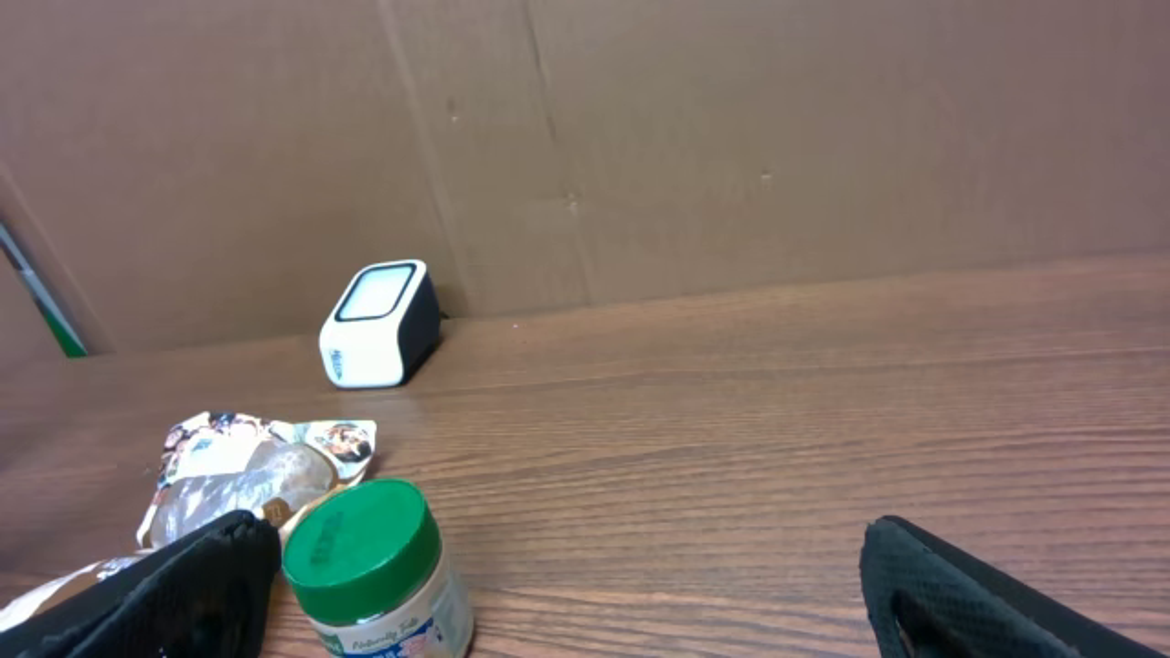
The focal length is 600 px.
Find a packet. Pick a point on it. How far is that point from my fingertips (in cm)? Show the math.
Where the fingertips would meet: pixel (578, 543), depth ≈ 9.5 cm
Packet: pixel (245, 463), depth ≈ 40.0 cm
Forward = object depth − fingertip depth = 40.0 − 9.5 = 30.5 cm
Right of the fingertips ≈ -22.7 cm
Down from the fingertips ≈ 5.8 cm
Total distance = √(forward² + right² + down²) = √(30.5² + (-22.7)² + 5.8²) = 38.5 cm
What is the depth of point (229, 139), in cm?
67.8
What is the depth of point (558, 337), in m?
0.60
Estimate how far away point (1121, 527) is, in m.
0.28
